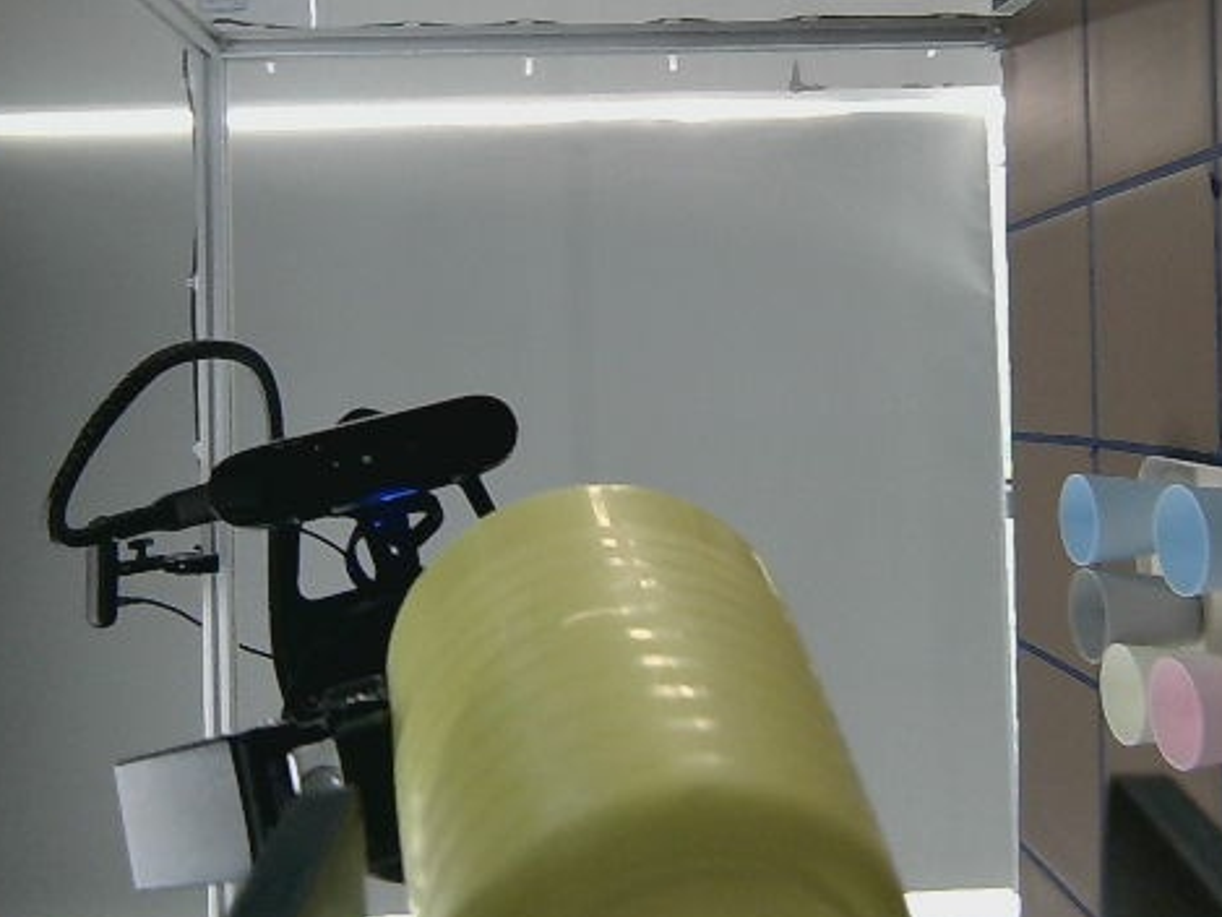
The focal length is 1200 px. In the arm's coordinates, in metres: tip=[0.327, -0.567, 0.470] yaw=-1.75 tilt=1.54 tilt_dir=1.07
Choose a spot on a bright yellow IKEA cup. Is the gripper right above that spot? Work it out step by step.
Bright yellow IKEA cup: at (639, 821)
Going straight down, the gripper lands: right of the image
Gap right in the image ≈ 0.021 m, after correcting for the viewing angle (in raw pixels, the point is left of the landing spot)
Gap up in the image ≈ 0.003 m
Image right, in the arm's axes = (cos(yaw), sin(yaw)) = (cos(-1.75), sin(-1.75)) = (-0.178, -0.984)
Image up, in the arm's axes = (-sin(yaw), cos(yaw)) = (0.984, -0.178)
Move = gap right × image right + gap up × image up = 0.021 × (-0.178, -0.984) + 0.003 × (0.984, -0.178) = (-0.001, -0.021) m
Goal = tip + move = (0.327, -0.567) + (-0.001, -0.021) = (0.326, -0.588) m
Length of the move = √((-0.001)² + (-0.021)²) = 0.021 m
Lined up (within 0.02 m)? 0.021 ≥ 0.02, so no
